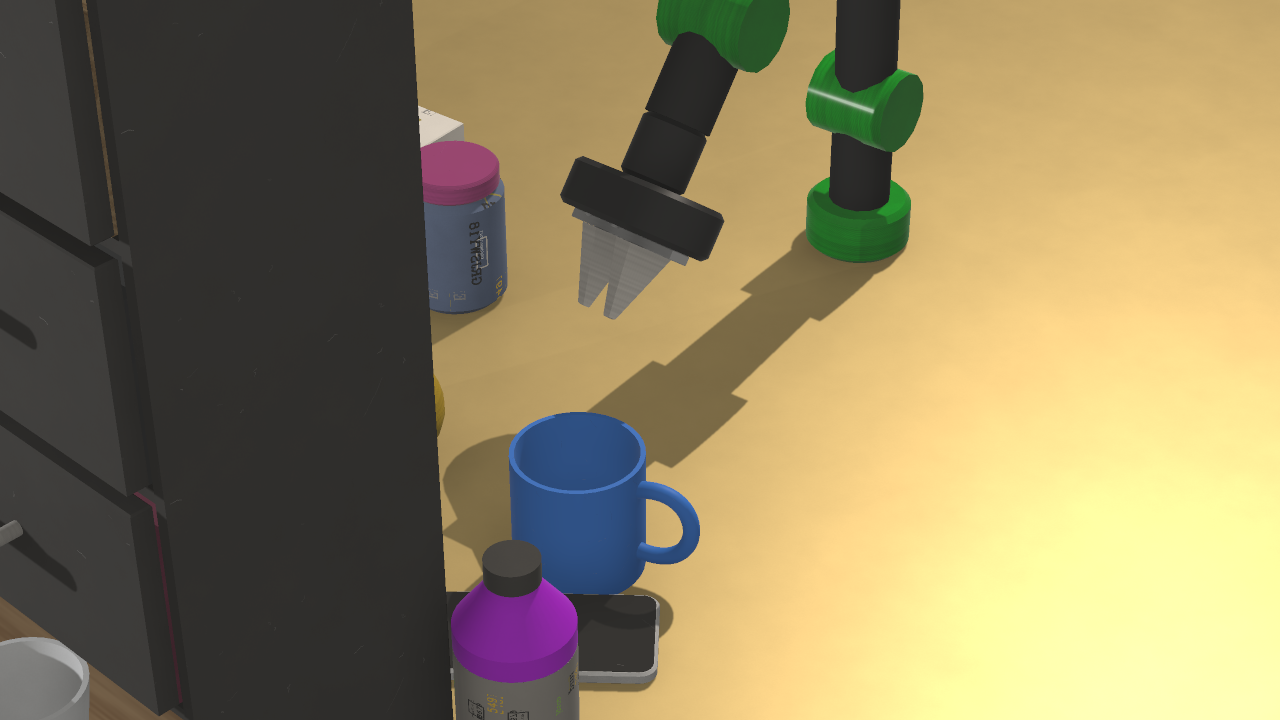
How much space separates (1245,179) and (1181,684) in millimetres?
564

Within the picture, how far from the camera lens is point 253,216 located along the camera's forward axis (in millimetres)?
1087

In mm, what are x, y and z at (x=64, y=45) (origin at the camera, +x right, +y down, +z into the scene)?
(-223, -122, 989)

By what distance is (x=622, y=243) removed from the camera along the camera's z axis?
1512 millimetres

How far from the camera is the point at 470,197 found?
5.450 feet

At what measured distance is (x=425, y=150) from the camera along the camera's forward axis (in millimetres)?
1693

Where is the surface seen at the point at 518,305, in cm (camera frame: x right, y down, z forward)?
(-8.2, -3.7, 172.2)

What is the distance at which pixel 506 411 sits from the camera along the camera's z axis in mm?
1621

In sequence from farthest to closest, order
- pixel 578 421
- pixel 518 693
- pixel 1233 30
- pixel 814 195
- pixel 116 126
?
1. pixel 1233 30
2. pixel 814 195
3. pixel 578 421
4. pixel 518 693
5. pixel 116 126

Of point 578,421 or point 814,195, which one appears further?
point 814,195

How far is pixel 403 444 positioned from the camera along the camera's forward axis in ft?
4.012

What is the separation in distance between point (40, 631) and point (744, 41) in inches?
20.77

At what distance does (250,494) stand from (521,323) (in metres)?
0.563

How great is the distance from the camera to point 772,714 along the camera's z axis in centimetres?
138.9

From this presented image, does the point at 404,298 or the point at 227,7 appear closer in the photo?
the point at 227,7

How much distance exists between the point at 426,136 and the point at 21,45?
0.723 meters

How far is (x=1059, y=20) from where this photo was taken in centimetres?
206.5
